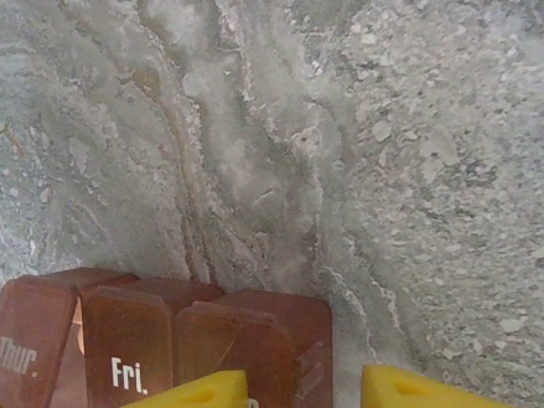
Right now, the cap near (129, 321) is 43 millimetres from the gripper tips.
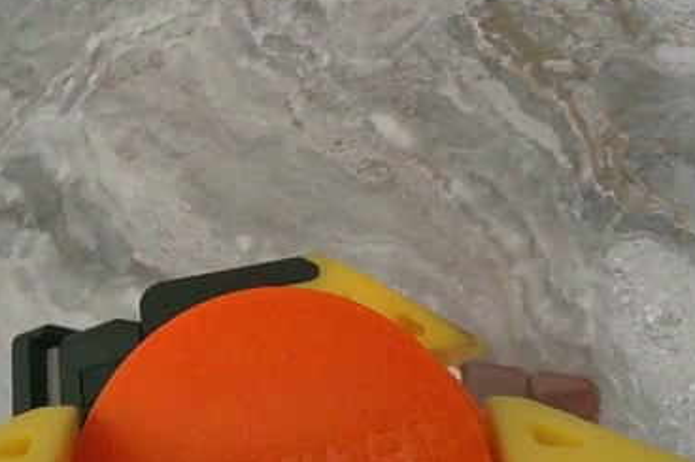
Right now, the orange cap is 13 millimetres from the gripper tips.
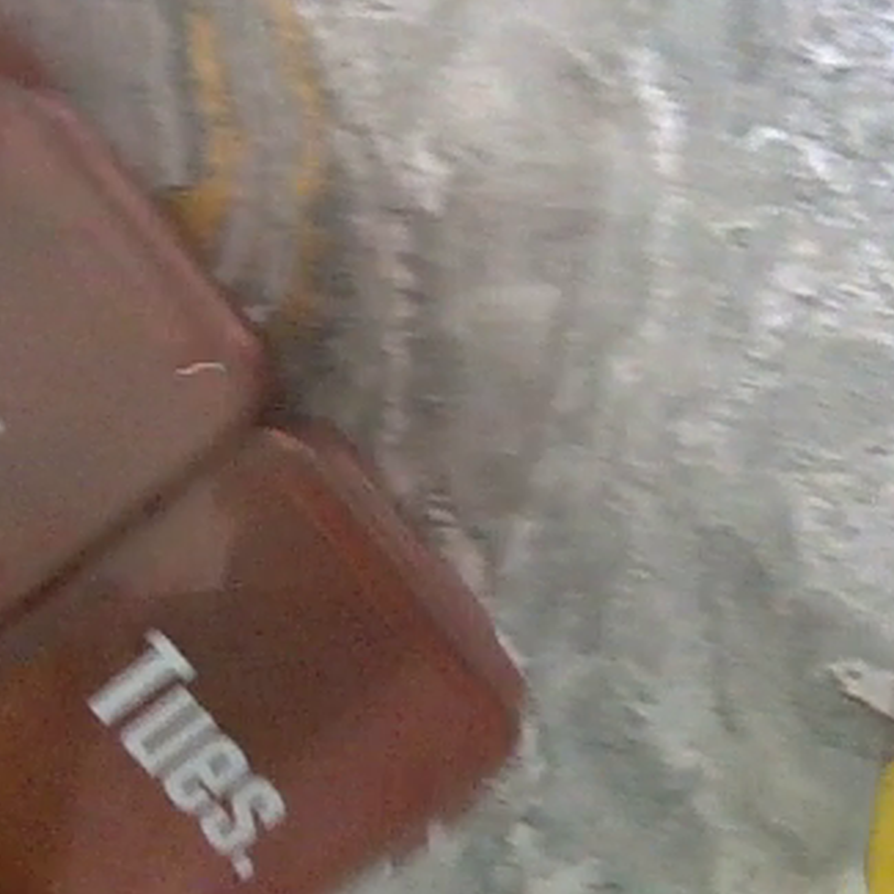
Right now, the reddish-brown plastic pill-container strip near (246, 705) is 34 millimetres from the gripper tips.
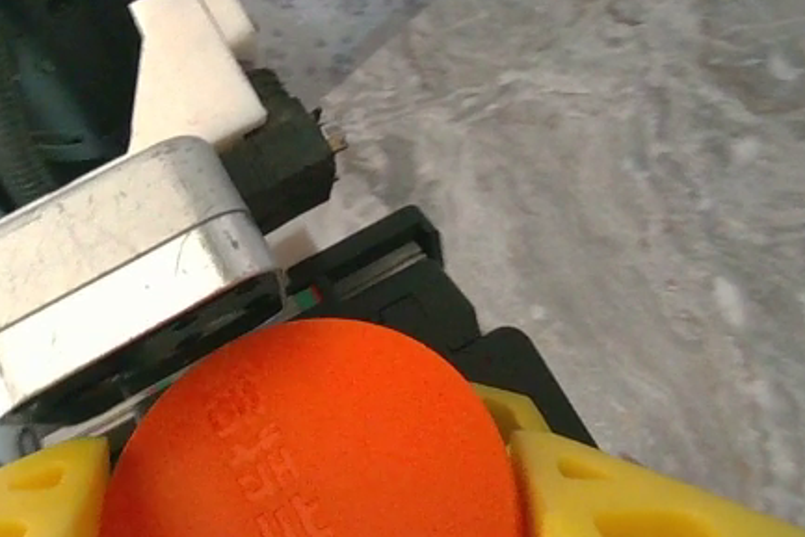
Right now, the round orange cap is 15 millimetres from the gripper tips.
